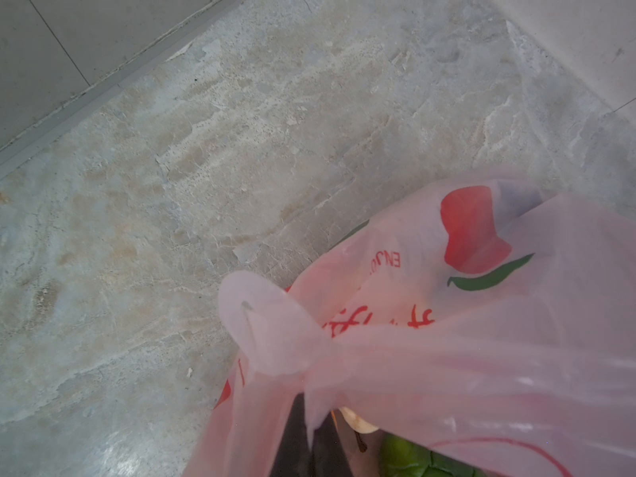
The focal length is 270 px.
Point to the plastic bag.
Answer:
(515, 330)

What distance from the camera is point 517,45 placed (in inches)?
12.12

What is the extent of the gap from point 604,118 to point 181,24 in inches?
16.97

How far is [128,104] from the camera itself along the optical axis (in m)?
0.196

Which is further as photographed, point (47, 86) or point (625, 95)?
point (625, 95)

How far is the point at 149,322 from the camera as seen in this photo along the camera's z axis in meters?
0.160

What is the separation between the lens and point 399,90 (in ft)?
0.838

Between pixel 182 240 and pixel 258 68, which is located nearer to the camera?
pixel 182 240

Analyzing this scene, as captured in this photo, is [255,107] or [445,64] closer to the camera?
[255,107]

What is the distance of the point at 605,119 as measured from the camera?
1.004ft

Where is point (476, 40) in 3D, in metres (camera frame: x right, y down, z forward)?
(0.165, -0.193, 0.297)

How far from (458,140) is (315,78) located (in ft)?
0.460

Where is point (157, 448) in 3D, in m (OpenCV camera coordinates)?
(-0.092, 0.112, 0.144)

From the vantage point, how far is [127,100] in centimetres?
19.6

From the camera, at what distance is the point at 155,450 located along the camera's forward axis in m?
0.144

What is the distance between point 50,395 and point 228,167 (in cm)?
16.6

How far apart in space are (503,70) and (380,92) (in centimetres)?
14.7

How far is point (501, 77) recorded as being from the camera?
0.949 feet
